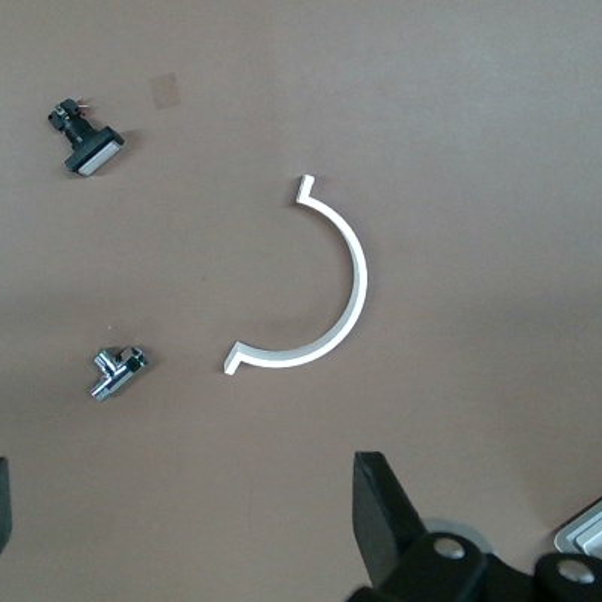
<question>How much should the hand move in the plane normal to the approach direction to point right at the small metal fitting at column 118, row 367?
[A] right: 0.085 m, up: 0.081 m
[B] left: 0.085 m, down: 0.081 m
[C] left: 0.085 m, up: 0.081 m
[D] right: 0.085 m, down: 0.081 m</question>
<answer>B</answer>
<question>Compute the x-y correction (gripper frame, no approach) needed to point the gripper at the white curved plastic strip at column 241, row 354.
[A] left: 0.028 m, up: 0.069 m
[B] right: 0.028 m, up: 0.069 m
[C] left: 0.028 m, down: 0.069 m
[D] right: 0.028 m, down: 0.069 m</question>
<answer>D</answer>
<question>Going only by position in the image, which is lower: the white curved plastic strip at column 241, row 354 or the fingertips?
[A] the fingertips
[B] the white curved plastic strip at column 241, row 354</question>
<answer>A</answer>
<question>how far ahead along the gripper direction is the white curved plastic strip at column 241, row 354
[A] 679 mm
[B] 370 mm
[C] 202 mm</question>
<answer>B</answer>
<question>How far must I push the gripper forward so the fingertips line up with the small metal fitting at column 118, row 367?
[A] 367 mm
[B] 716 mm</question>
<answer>A</answer>
